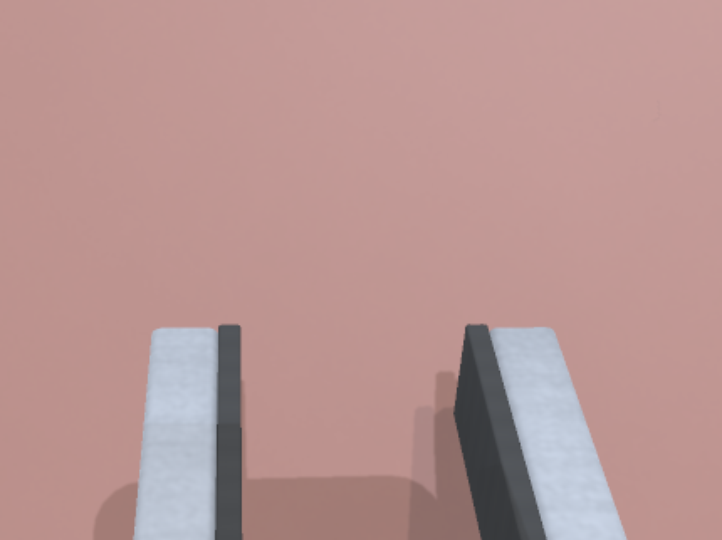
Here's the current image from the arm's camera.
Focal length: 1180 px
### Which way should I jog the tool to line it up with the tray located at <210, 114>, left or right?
For the tray, it's left.

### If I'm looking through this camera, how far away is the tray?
It's roughly 124 mm from the lens.

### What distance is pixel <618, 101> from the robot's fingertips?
About 40 mm.

